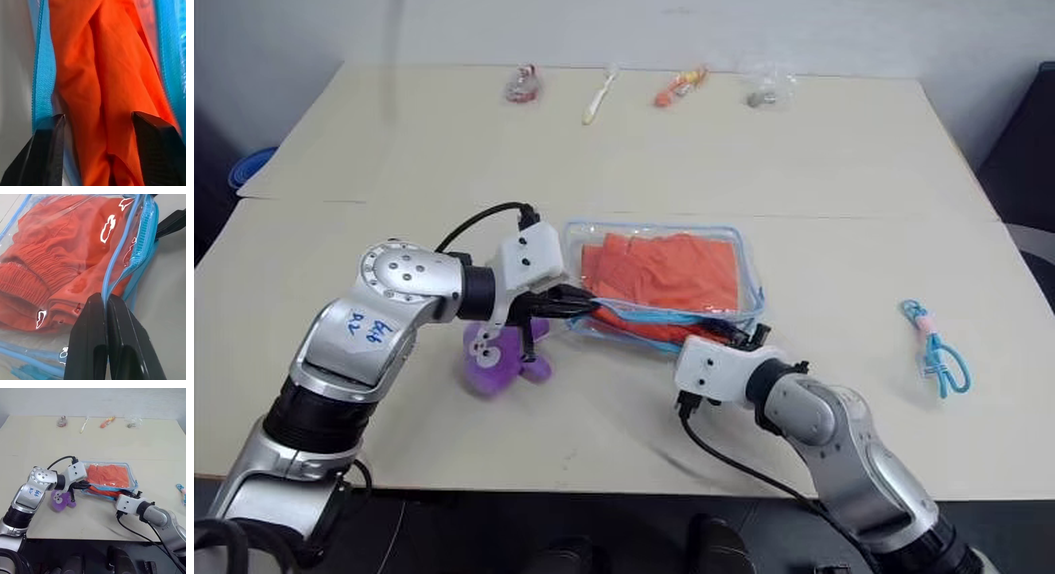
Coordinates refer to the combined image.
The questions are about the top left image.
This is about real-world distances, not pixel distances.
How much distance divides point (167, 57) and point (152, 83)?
1.9 cm

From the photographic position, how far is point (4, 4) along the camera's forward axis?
0.433 feet

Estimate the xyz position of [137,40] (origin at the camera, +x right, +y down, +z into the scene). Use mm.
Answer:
(25, -30, 126)

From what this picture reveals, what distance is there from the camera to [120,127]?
0.105 m

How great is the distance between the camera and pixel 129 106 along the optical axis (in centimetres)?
10.7

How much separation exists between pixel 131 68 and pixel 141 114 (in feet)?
0.096

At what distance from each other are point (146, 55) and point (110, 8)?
0.109ft

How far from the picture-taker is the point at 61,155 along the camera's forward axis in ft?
0.263

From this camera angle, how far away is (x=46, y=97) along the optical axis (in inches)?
3.86

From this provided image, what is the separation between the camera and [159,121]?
0.279ft

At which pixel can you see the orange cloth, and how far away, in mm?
(100, 67), 113 mm

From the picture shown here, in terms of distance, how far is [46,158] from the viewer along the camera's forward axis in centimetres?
6.6

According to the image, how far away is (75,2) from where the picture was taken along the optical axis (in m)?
0.113

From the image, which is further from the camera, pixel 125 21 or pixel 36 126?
pixel 125 21

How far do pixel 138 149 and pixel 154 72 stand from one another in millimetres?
50

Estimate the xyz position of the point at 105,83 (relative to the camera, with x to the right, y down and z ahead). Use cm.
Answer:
(0.6, -0.5, 11.0)
